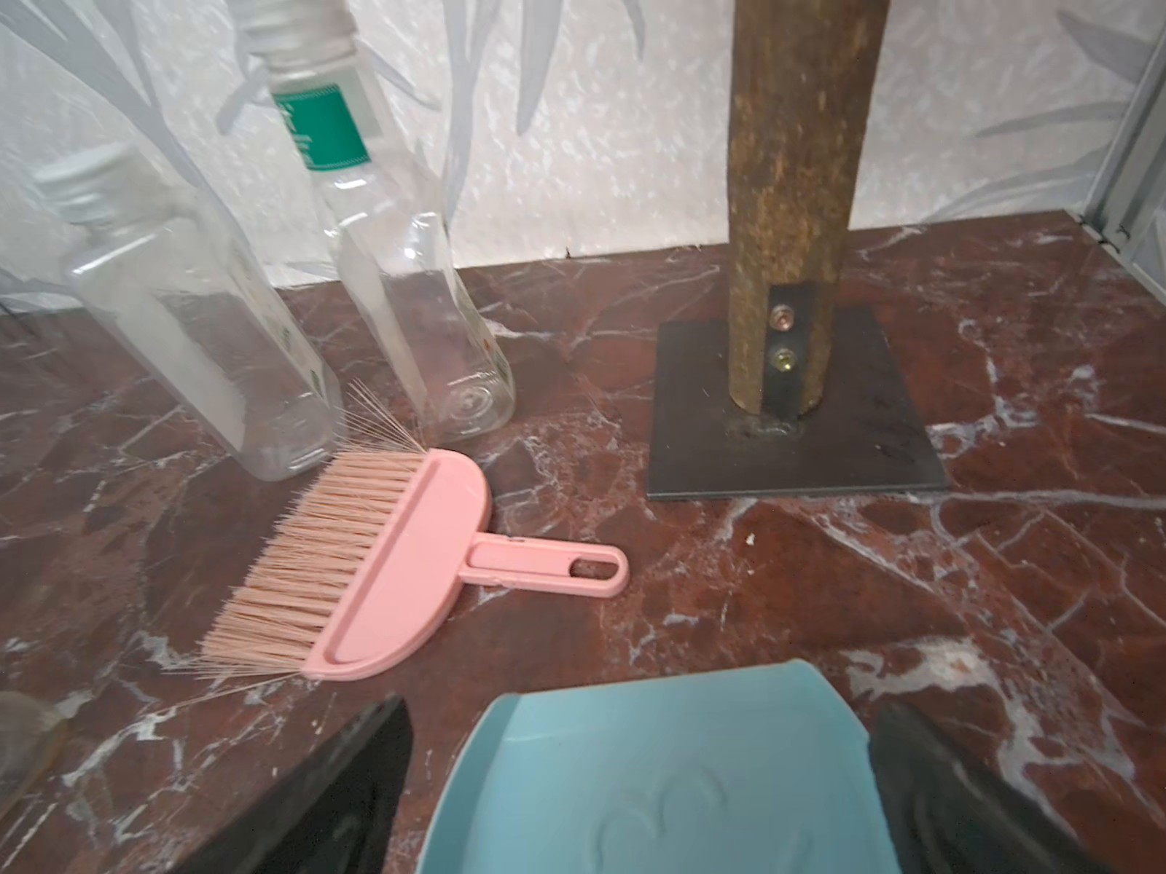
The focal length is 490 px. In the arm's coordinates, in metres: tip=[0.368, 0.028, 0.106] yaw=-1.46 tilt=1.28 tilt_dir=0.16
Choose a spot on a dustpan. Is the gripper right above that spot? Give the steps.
Dustpan: pixel (656, 779)
Spot straight below the gripper: (685, 833)
Error right in the picture ≈ -0.009 m
Error up in the picture ≈ 0.014 m
Picture right, in the arm's axes = (cos(yaw), sin(yaw)) = (cos(-1.46), sin(-1.46)) = (0.111, -0.994)
Picture up, in the arm's axes = (-sin(yaw), cos(yaw)) = (0.994, 0.111)
Move = error right × picture right + error up × picture up = -0.009 × (0.111, -0.994) + 0.014 × (0.994, 0.111) = (0.013, 0.010) m
Goal = tip + move = (0.368, 0.028) + (0.013, 0.010) = (0.381, 0.038) m
Length of the move = √(0.013² + 0.010²) = 0.016 m
Lined up (within 0.02 m)? 0.016 < 0.02, so yes
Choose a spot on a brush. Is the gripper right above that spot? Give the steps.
Brush: pixel (378, 560)
Spot straight below the gripper: (685, 833)
Error right in the picture ≈ -0.146 m
Error up in the picture ≈ 0.106 m
Picture right, in the arm's axes = (cos(yaw), sin(yaw)) = (cos(-1.46), sin(-1.46)) = (0.111, -0.994)
Picture up, in the arm's axes = (-sin(yaw), cos(yaw)) = (0.994, 0.111)
Move = error right × picture right + error up × picture up = -0.146 × (0.111, -0.994) + 0.106 × (0.994, 0.111) = (0.089, 0.157) m
Goal = tip + move = (0.368, 0.028) + (0.089, 0.157) = (0.457, 0.185) m
Length of the move = √(0.089² + 0.157²) = 0.180 m
Lined up (within 0.02 m)? 0.180 ≥ 0.02, so no
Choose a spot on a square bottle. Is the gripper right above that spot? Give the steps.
Square bottle: pixel (193, 325)
Spot straight below the gripper: (685, 833)
Error right in the picture ≈ -0.224 m
Error up in the picture ≈ 0.179 m
Picture right, in the arm's axes = (cos(yaw), sin(yaw)) = (cos(-1.46), sin(-1.46)) = (0.111, -0.994)
Picture up, in the arm's axes = (-sin(yaw), cos(yaw)) = (0.994, 0.111)
Move = error right × picture right + error up × picture up = -0.224 × (0.111, -0.994) + 0.179 × (0.994, 0.111) = (0.153, 0.243) m
Goal = tip + move = (0.368, 0.028) + (0.153, 0.243) = (0.521, 0.271) m
Length of the move = √(0.153² + 0.243²) = 0.287 m
Lined up (within 0.02 m)? 0.287 ≥ 0.02, so no
